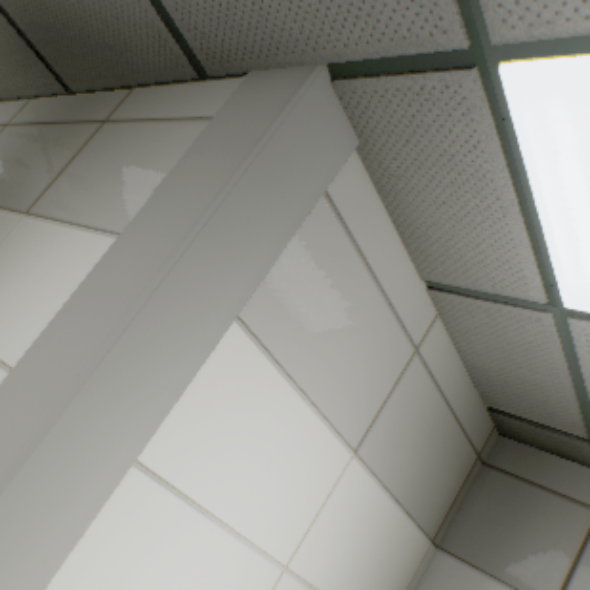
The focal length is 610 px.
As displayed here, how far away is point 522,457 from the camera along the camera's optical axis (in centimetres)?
324

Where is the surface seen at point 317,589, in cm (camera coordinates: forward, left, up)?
(239, -8, -117)

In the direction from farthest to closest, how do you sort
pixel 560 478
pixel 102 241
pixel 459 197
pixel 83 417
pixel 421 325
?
pixel 560 478 > pixel 421 325 > pixel 459 197 > pixel 102 241 > pixel 83 417

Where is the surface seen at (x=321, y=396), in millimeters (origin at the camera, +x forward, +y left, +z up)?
(2160, -83, -360)

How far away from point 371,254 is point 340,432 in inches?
26.2

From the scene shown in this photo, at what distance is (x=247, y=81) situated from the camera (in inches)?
77.0

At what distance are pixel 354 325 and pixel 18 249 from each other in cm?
123

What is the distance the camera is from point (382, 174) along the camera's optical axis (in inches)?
81.2

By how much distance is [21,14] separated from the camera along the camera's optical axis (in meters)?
2.45

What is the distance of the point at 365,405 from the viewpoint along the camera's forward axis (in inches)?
93.6

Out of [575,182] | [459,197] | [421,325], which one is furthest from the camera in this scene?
[421,325]

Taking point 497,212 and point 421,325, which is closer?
point 497,212

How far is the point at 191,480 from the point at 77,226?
35.6 inches

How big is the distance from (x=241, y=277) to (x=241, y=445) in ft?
1.82

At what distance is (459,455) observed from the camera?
3071 mm

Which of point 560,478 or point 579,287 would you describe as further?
point 560,478

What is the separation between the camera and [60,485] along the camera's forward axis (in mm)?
1408

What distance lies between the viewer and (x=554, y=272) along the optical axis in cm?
201

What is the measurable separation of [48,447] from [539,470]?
258 centimetres

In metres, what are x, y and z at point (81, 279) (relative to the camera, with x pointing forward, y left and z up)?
(1.74, 0.63, 0.04)

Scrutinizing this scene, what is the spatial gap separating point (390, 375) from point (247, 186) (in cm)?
112

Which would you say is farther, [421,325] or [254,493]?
[421,325]

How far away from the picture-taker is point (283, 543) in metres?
2.17
